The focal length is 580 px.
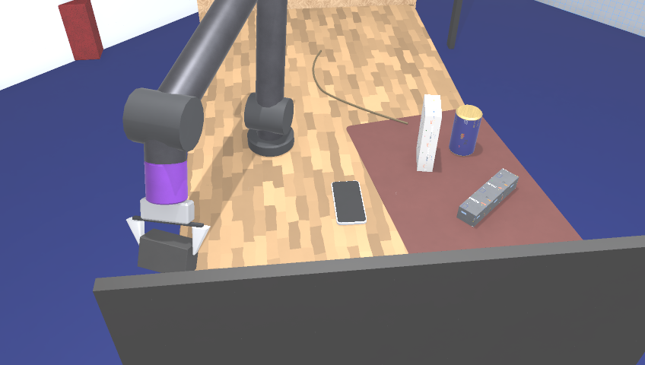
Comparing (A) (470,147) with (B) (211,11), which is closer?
(B) (211,11)

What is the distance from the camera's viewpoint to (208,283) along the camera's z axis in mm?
713

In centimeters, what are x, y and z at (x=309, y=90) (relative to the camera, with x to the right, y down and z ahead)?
(-3.8, -27.5, 174.3)

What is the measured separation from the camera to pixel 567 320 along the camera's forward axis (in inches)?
33.82

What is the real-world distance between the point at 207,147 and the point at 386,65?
0.67 meters

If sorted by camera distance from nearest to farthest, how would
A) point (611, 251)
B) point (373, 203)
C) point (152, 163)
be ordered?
point (611, 251)
point (152, 163)
point (373, 203)

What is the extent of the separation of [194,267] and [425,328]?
0.45 meters

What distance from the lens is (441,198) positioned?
1.40 m

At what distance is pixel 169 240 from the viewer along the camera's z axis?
103.6 centimetres

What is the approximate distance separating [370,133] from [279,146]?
0.26 metres

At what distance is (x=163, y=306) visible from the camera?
733 mm

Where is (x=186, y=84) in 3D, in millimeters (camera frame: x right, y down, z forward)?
(-233, -169, 997)

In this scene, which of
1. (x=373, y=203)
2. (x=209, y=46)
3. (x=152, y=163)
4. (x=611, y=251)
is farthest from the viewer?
(x=373, y=203)

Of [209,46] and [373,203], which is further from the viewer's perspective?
[373,203]

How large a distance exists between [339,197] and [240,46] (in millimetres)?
800

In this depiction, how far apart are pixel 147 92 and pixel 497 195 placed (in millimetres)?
817

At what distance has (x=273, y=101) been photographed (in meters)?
1.44

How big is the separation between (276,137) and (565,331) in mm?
860

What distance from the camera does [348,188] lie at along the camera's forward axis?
1408 millimetres

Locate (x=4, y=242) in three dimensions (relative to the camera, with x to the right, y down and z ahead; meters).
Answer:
(-1.308, 0.249, 2.391)

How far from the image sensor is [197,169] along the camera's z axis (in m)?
1.47

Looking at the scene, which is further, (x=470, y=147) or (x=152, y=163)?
(x=470, y=147)

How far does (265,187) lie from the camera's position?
142.1 centimetres
